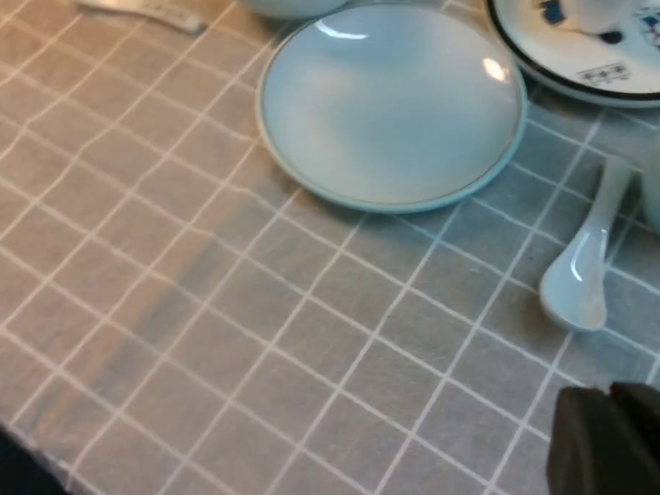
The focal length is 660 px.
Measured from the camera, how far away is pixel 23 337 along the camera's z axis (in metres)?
0.40

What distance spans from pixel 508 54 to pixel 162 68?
252 millimetres

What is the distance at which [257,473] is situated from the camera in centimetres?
35.6

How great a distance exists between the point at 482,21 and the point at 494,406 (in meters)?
0.30

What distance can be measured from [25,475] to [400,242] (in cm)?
94.1

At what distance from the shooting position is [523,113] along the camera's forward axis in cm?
43.2

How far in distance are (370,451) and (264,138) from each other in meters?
0.21

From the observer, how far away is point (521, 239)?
1.355ft

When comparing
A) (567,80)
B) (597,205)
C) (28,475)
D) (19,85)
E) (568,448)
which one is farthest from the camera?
(28,475)

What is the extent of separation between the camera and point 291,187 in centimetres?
44.2

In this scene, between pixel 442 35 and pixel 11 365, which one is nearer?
pixel 11 365

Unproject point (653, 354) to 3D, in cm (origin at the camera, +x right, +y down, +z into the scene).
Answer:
(18.7, 6.2, 37.2)

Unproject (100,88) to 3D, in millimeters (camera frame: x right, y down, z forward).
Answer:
(-167, -116, 496)

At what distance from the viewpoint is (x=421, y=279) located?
1.327ft

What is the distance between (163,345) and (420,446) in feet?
0.53

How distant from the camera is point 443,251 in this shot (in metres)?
0.41

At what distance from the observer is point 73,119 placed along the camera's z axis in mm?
483

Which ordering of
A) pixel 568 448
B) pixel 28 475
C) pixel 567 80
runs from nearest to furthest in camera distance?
pixel 568 448 → pixel 567 80 → pixel 28 475

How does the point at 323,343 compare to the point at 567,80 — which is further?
the point at 567,80

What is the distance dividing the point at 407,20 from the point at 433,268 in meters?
0.20

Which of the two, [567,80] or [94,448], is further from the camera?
[567,80]

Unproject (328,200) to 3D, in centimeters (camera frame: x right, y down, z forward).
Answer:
(-0.1, -3.1, 43.6)

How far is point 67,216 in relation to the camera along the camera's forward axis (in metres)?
0.44
